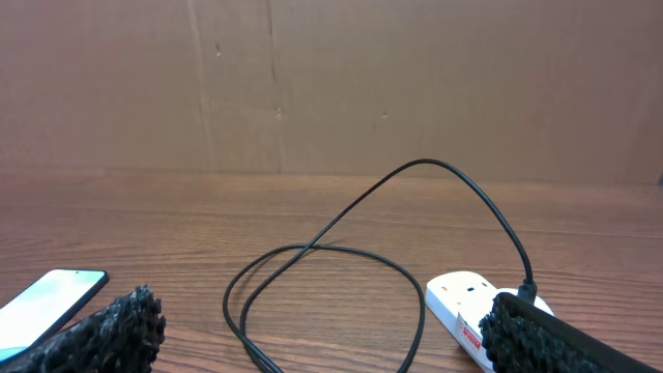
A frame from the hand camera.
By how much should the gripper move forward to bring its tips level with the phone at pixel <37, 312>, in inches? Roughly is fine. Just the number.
7
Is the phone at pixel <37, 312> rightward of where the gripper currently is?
no
